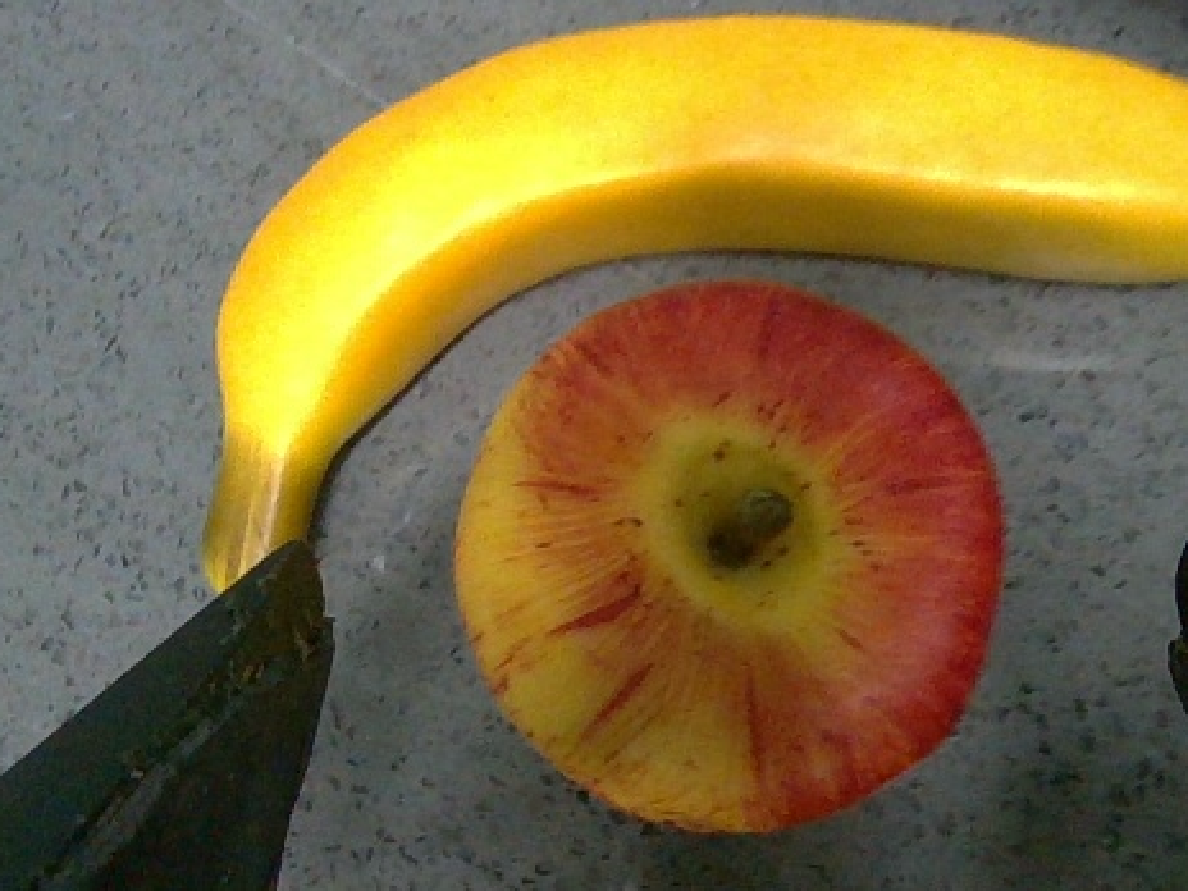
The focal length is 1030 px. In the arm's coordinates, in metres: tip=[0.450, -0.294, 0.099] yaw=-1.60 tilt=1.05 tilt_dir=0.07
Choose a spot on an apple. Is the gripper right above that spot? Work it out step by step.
Apple: at (728, 554)
Where the gripper would land: (734, 586)
Gap right in the picture ≈ -0.001 m
Gap up in the picture ≈ 0.004 m
Picture right, in the arm's axes = (cos(yaw), sin(yaw)) = (cos(-1.60), sin(-1.60)) = (-0.029, -1.000)
Picture up, in the arm's axes = (-sin(yaw), cos(yaw)) = (1.000, -0.029)
Move = gap right * picture right + gap up * picture up = -0.001 * (-0.029, -1.000) + 0.004 * (1.000, -0.029) = (0.004, 0.001) m
Target = tip + move = (0.450, -0.294) + (0.004, 0.001) = (0.454, -0.293) m
Length of the move = sqrt(0.004^2 + 0.001^2) = 0.004 m
Lined up (within 0.02 m)? 0.004 < 0.02, so yes
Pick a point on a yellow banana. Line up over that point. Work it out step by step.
Yellow banana: at (718, 183)
Where the gripper would land: (734, 586)
Gap right in the picture ≈ -0.002 m
Gap up in the picture ≈ 0.074 m
Picture right, in the arm's axes = (cos(yaw), sin(yaw)) = (cos(-1.60), sin(-1.60)) = (-0.029, -1.000)
Picture up, in the arm's axes = (-sin(yaw), cos(yaw)) = (1.000, -0.029)
Move = gap right * picture right + gap up * picture up = -0.002 * (-0.029, -1.000) + 0.074 * (1.000, -0.029) = (0.074, 0.000) m
Target = tip + move = (0.450, -0.294) + (0.074, 0.000) = (0.524, -0.294) m
Length of the move = sqrt(0.074^2 + 0.000^2) = 0.074 m
Lined up to begin with (within 0.02 m)? 0.074 >= 0.02, so no
